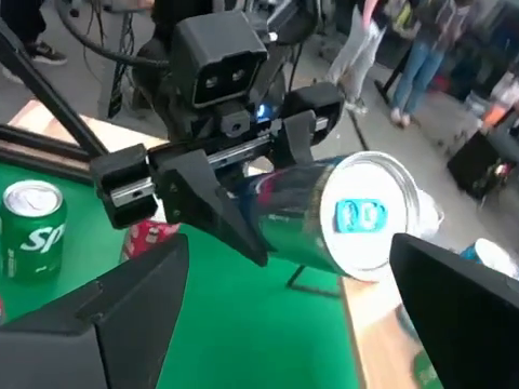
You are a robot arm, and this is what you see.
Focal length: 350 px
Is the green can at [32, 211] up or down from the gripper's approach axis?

For pointing at the green can at [32, 211], the required vertical shift in gripper coordinates is down.

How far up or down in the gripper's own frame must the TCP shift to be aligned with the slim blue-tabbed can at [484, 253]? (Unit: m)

The gripper's vertical error to the slim blue-tabbed can at [484, 253], expressed in its own frame, is 0.130 m down.

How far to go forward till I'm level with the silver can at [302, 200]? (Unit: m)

In the pointing direction, the distance still to close between the jaws and the silver can at [302, 200] is 0.039 m.

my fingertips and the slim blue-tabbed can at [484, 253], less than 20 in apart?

yes

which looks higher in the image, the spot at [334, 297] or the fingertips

In the image, the fingertips appear higher than the spot at [334, 297].

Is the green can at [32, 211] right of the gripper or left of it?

Measured against the claw, the green can at [32, 211] lies left.

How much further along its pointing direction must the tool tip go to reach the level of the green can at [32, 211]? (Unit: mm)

Along the tool axis, the green can at [32, 211] sits beyond the tool tip by 239 mm.

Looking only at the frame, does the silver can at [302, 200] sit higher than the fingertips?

Yes.

